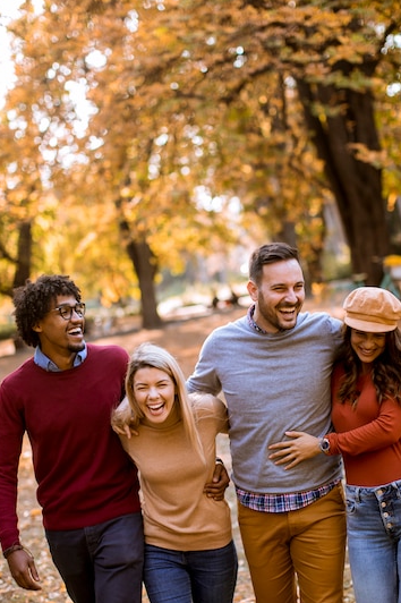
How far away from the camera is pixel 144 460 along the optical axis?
3624 mm

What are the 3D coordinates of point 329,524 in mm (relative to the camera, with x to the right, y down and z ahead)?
(617, 1068, 3632)

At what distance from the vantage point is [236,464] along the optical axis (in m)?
3.79

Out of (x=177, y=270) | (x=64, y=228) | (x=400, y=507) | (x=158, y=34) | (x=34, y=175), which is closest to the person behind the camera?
(x=400, y=507)

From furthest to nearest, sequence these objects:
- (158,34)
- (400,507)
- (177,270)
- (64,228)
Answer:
1. (177,270)
2. (64,228)
3. (158,34)
4. (400,507)

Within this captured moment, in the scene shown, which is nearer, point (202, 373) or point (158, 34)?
point (202, 373)

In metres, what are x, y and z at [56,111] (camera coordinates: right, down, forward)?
(-2.26, -2.96, 12.00)

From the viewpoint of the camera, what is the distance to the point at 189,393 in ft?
12.7

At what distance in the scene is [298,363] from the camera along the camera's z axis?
3658mm

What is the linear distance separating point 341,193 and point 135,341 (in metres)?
10.8

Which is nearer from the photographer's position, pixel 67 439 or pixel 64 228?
pixel 67 439

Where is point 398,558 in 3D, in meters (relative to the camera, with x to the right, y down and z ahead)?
(0.86, 1.12, 3.31)

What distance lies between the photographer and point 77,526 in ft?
11.9

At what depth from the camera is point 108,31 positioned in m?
8.92

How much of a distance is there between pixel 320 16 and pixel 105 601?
5.93 m

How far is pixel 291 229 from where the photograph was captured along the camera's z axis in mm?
23745

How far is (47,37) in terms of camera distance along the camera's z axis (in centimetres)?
888

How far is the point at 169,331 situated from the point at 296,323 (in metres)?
22.2

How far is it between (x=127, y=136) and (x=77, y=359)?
9.26 m

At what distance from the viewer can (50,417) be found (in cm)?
364

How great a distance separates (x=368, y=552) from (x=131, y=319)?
3611 cm

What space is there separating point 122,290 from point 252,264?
35.0 m

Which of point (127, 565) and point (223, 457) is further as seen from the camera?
point (223, 457)
